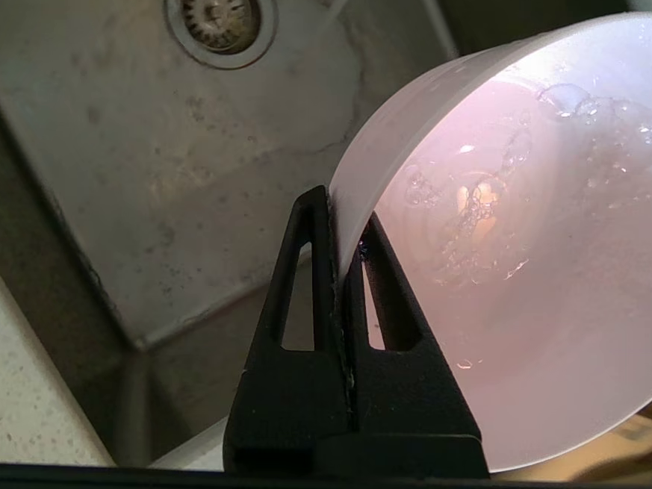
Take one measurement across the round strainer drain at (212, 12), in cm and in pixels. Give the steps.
Real size ≈ 11.4 cm
Edges: (166, 12), (276, 12)
Size in pixels = 276 − 166 = 110 px
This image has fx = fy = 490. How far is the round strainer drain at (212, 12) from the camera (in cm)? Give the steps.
Depth = focal length × real size ÷ size in pixels = 490 × 11.4 ÷ 110 = 50.8 cm
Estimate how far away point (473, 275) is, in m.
0.176
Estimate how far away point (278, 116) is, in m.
0.507
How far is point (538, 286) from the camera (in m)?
0.174
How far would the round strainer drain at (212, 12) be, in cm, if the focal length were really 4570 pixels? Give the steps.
Depth = focal length × real size ÷ size in pixels = 4570 × 11.4 ÷ 110 = 473.6 cm
